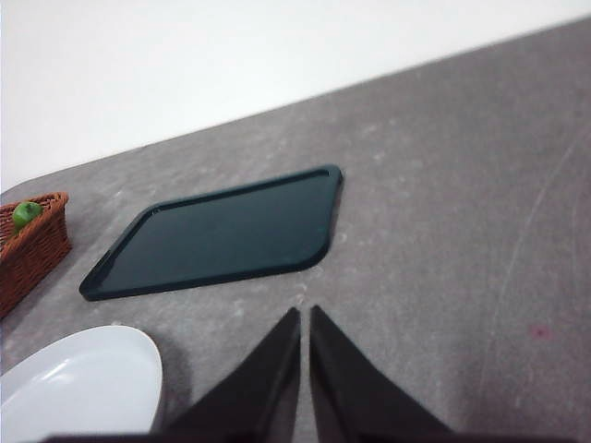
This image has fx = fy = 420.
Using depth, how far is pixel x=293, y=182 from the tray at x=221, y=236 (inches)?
roughly 4.1 inches
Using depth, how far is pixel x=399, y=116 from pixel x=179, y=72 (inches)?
roughly 16.5 inches
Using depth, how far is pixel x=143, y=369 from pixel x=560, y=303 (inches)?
roughly 10.8 inches
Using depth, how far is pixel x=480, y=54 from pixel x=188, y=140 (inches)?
roughly 19.4 inches
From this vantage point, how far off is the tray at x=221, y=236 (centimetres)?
The camera is 42.2 centimetres from the tray at x=221, y=236.
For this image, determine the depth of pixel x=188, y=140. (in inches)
Estimated at 29.5 inches.
